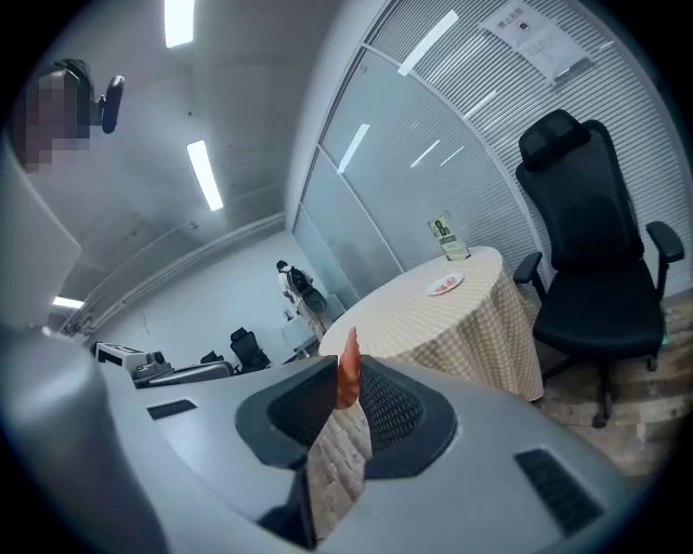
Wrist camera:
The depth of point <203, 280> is 2.68m.
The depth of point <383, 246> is 1.60m.
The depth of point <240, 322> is 2.81m.
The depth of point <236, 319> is 2.79m.
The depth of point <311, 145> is 1.61m.
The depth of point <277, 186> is 2.75m.
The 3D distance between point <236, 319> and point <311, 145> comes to 3.18m.
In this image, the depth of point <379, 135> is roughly 1.03m.
